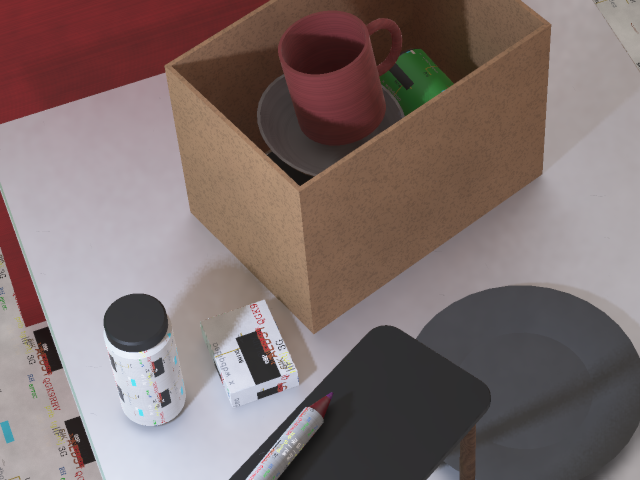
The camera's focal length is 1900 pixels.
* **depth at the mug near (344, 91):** 1.7 meters
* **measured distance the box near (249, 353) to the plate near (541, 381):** 0.3 meters
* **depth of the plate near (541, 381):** 1.8 meters
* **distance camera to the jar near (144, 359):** 1.7 meters
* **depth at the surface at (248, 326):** 1.8 meters
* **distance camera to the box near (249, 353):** 1.8 meters
